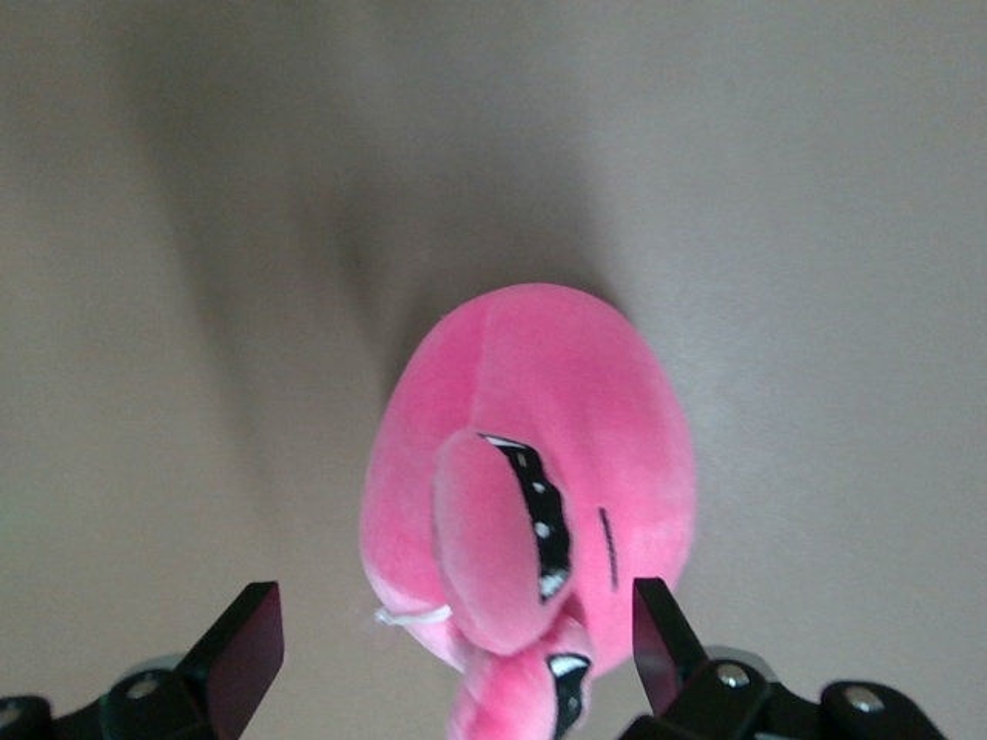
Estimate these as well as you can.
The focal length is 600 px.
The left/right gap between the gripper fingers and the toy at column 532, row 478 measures 2 centimeters right.
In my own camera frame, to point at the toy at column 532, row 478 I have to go up.
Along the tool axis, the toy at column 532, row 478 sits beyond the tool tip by 3 centimeters.
